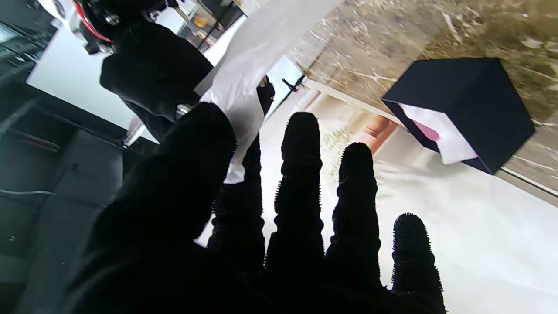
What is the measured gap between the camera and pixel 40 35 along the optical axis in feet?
7.38

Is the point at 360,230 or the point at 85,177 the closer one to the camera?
the point at 360,230

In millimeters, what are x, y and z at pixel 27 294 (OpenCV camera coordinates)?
(-2005, 1047, 1828)

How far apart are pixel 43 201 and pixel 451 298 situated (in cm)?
309.9

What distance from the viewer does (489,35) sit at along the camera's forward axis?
0.735 ft

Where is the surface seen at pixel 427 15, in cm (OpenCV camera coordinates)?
(15.9, -15.9, 25.9)

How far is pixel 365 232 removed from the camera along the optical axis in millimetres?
113

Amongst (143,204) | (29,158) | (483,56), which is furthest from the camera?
(29,158)

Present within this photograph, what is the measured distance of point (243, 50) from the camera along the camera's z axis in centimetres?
10.7

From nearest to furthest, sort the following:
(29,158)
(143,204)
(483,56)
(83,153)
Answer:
(143,204) → (483,56) → (29,158) → (83,153)

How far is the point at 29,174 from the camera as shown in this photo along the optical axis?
222.7 centimetres

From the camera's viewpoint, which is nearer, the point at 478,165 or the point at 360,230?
the point at 360,230

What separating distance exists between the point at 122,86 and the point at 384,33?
346 millimetres

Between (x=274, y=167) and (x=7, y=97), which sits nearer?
(x=274, y=167)

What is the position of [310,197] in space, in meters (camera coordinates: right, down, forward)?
(0.013, 0.017, 0.113)

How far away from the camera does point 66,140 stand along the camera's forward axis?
2.54 m

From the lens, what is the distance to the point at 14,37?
2.24 m

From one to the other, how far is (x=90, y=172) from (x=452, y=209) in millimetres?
3156

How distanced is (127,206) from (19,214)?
307.4cm

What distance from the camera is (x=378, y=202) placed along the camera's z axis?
0.67 metres

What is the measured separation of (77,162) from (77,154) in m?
0.10

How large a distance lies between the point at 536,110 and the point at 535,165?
15.2cm

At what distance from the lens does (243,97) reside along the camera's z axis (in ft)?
0.34
